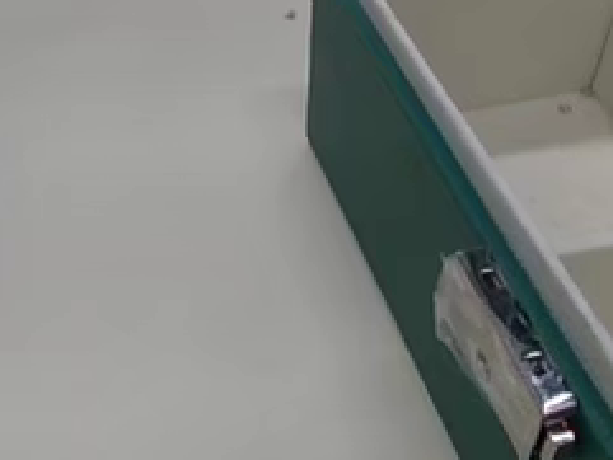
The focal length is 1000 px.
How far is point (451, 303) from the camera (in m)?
0.17
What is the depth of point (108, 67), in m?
0.30
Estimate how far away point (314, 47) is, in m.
0.26
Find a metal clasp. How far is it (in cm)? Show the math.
Location: (484, 326)
Endpoints: (443, 261), (562, 457)
Apparent size = √((562 - 443)² + (457 - 261)²) = 229 px
Physical size ≈ 3.7 cm
Depth = focal length × physical size / apparent size = 1000 × 3.7 / 229 = 16.2 cm
